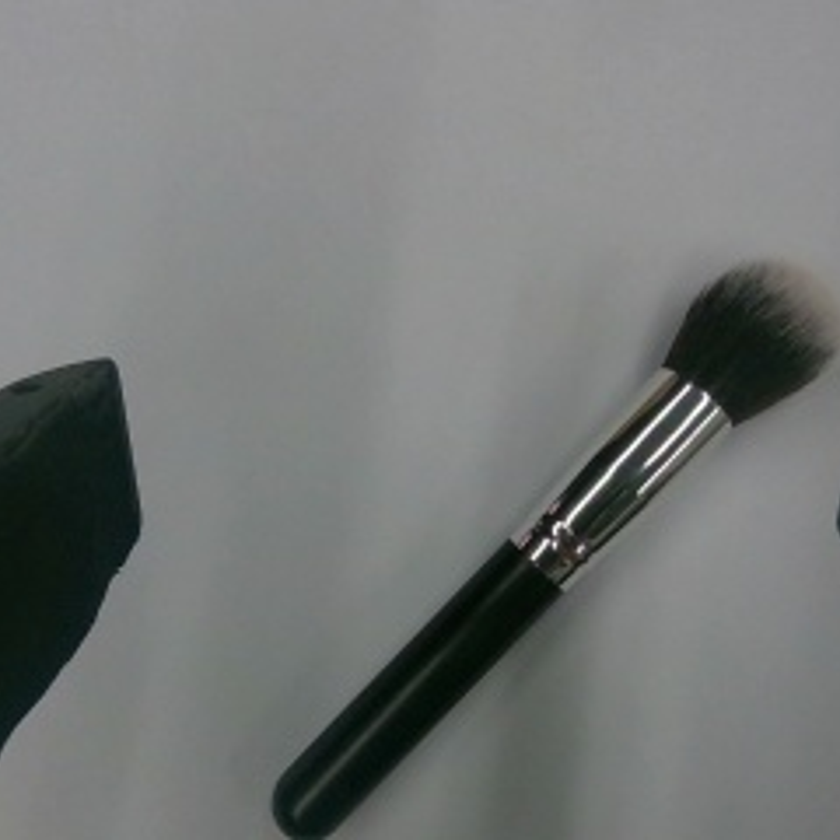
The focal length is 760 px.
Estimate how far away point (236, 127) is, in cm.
20.4
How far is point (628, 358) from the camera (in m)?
0.184
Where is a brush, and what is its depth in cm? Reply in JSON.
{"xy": [761, 323], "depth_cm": 15.9}
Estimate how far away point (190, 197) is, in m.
0.202
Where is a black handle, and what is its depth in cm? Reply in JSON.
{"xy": [442, 663], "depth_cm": 16.2}
